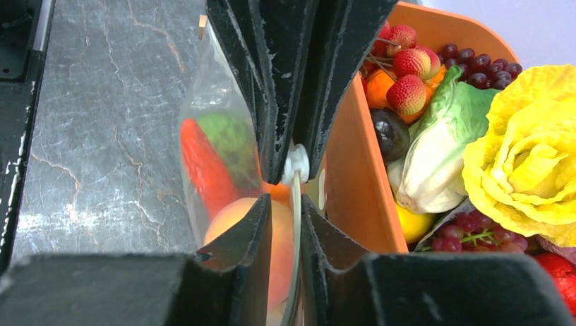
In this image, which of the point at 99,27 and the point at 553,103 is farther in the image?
the point at 99,27

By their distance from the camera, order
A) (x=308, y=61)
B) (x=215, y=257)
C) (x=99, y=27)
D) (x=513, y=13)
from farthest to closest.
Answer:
(x=513, y=13)
(x=99, y=27)
(x=308, y=61)
(x=215, y=257)

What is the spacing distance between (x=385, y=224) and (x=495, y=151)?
136 mm

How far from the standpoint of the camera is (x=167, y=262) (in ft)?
0.110

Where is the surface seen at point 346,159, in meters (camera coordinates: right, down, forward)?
(0.062, -0.003, 0.323)

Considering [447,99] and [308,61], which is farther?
[447,99]

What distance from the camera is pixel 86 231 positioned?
0.320m

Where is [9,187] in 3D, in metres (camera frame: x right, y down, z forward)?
(-0.290, 0.025, 0.314)

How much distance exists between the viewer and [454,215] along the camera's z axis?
32.6 cm

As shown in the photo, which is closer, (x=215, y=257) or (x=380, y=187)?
(x=215, y=257)

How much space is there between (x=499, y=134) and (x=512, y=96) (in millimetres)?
37

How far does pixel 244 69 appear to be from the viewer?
4.72 inches

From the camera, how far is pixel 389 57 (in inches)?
14.16

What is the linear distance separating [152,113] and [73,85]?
10.0 centimetres

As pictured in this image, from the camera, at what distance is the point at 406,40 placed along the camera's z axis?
0.342 meters

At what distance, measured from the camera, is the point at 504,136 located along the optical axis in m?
0.278

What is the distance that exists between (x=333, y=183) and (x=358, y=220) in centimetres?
7.2

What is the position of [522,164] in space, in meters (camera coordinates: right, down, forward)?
(0.213, 0.001, 0.275)

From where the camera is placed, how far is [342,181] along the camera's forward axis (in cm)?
34.0

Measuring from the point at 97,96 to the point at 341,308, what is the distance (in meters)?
0.433

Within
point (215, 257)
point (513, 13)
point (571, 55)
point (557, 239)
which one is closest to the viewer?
point (215, 257)

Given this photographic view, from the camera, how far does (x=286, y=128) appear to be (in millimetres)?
104

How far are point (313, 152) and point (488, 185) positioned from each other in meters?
0.241
